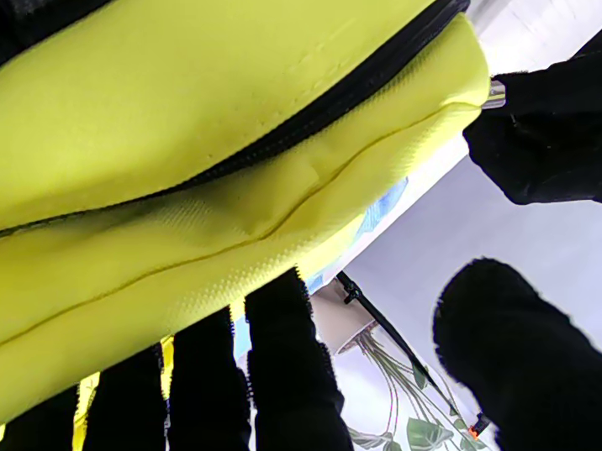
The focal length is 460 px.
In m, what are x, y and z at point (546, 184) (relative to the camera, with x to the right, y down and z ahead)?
(0.131, -0.022, 0.270)

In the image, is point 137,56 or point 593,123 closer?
point 137,56

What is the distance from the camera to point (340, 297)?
1.042m

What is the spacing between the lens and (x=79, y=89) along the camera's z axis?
85 millimetres

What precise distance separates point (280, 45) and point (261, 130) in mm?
20

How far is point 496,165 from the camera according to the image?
28.5cm

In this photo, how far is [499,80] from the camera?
0.872 feet

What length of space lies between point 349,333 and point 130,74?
0.924 meters

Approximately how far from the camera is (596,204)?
36.84 inches

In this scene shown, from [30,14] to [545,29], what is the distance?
0.505m

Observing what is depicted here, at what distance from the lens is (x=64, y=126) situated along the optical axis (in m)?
0.084

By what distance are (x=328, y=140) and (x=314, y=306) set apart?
35.29 inches

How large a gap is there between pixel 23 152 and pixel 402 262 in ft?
3.449

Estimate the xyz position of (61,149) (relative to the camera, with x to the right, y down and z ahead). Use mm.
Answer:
(-46, -15, 83)

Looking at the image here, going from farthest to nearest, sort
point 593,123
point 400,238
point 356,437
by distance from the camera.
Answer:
point 400,238, point 356,437, point 593,123

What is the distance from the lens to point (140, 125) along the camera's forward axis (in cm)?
9.1

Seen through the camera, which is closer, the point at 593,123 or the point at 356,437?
the point at 593,123

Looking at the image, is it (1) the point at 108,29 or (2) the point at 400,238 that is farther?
(2) the point at 400,238

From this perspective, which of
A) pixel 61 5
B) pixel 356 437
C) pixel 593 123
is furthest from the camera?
pixel 356 437

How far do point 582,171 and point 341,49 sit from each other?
0.200m

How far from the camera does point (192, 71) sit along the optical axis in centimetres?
9.6

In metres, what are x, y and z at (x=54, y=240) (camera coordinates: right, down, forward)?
(-0.045, 0.003, 0.078)

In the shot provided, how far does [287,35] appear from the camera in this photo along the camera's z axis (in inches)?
4.10
